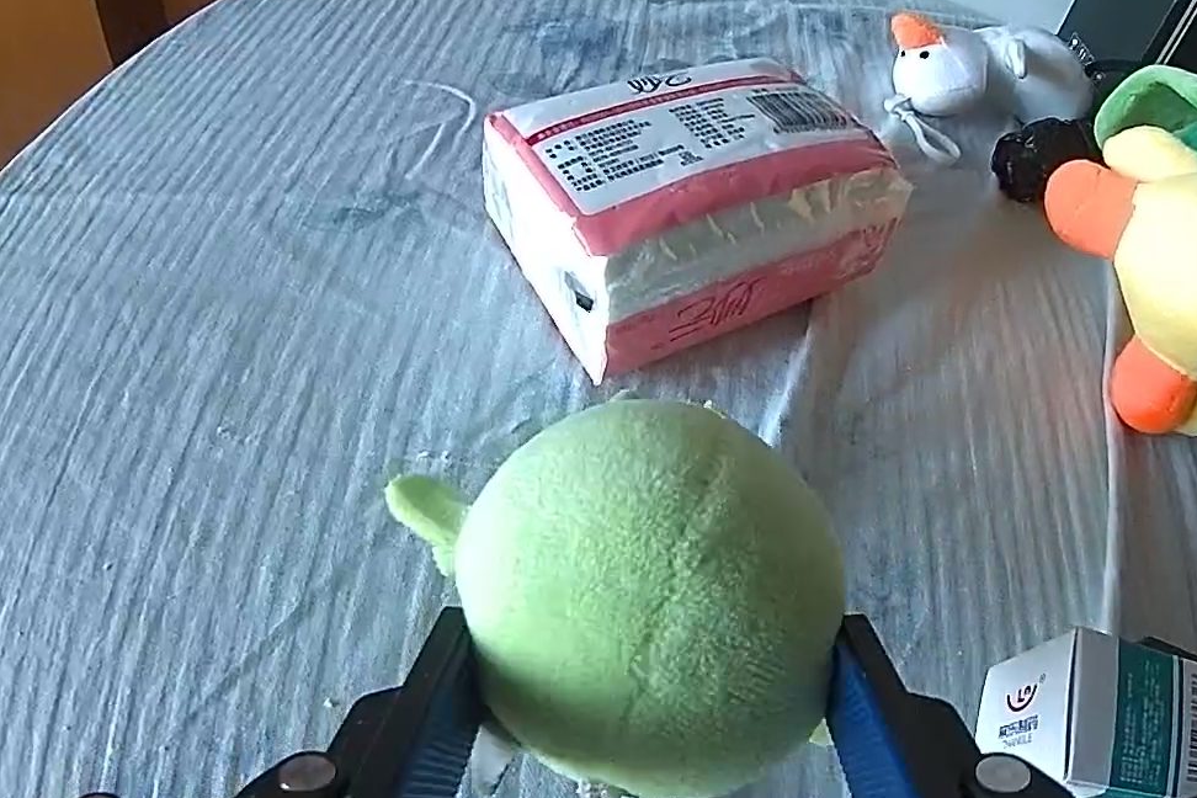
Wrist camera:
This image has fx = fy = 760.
- What's the camera's distance to the pale blue cloth?
A. 7.5 in
B. 11.7 in
- A. 7.5 in
- What's the camera's distance to the pink tissue pack?
A. 16.0 in
B. 7.9 in
C. 3.9 in
- B. 7.9 in
- What's the camera's distance to the small white goose toy at (958, 75)?
A. 19.8 in
B. 12.8 in
- B. 12.8 in
- What's the camera's distance to the round green plush toy at (642, 600)?
A. 3.9 in
B. 5.8 in
C. 8.6 in
D. 12.7 in
- A. 3.9 in
- How broad is the round green plush toy at (642, 600)?
A. 1.3 in
B. 2.2 in
C. 0.7 in
- B. 2.2 in
